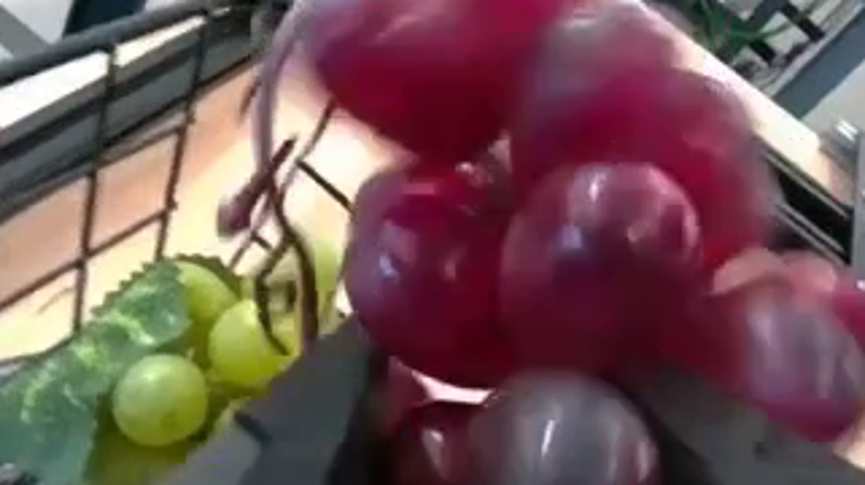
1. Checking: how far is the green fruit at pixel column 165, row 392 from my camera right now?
15.4 cm
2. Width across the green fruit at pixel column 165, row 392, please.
1.7 cm
